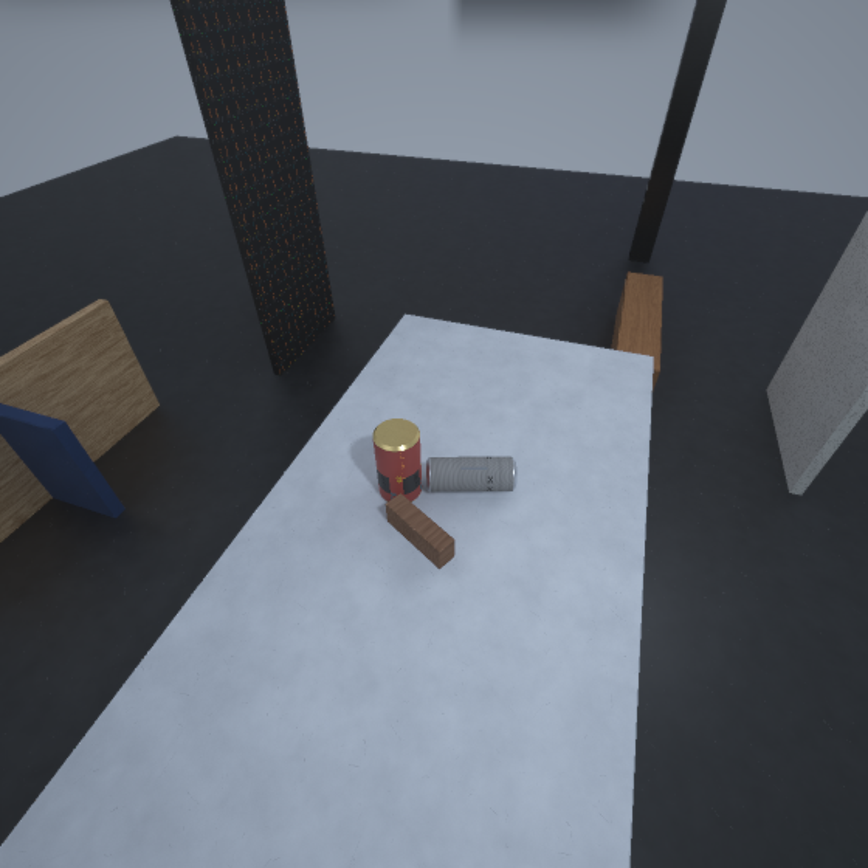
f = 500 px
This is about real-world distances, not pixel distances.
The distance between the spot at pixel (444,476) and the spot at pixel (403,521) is 9.6 centimetres.
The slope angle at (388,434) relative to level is 0°.
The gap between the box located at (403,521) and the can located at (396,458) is 0.9 centimetres.
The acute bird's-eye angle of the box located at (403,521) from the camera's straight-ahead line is 43°.
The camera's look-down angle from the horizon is 43°.
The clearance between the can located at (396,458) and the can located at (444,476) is 0.8 centimetres.
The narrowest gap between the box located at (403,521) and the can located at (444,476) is 4.5 centimetres.
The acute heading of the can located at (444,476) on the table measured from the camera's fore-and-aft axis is 90°.
